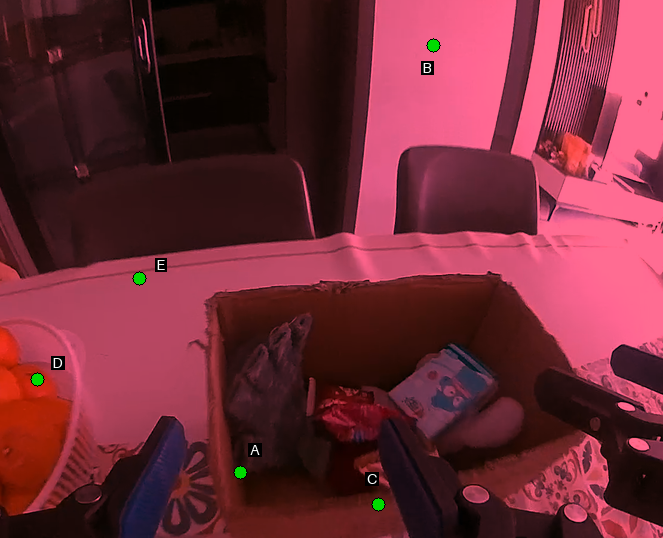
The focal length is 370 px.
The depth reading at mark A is 20.1 cm.
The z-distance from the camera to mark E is 46.3 cm.
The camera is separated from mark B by 114.2 cm.
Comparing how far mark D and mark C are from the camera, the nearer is mark C.
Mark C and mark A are 10.1 cm apart.
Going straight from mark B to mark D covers 145.6 cm.
